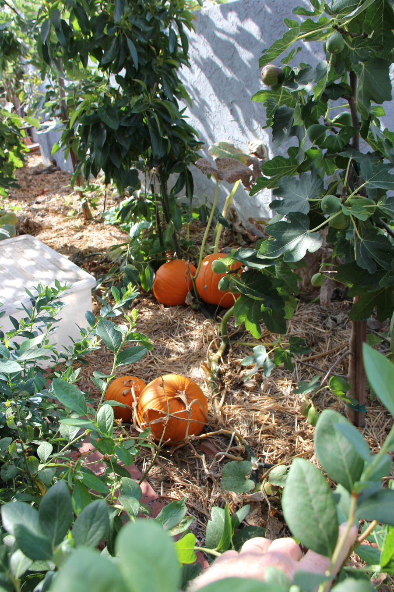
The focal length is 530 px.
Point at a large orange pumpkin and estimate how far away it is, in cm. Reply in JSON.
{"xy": [172, 408], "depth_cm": 189.4}
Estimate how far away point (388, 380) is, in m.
0.579
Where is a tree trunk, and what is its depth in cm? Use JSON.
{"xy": [355, 326], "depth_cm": 168.3}
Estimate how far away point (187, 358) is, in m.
2.500
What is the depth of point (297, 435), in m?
1.921
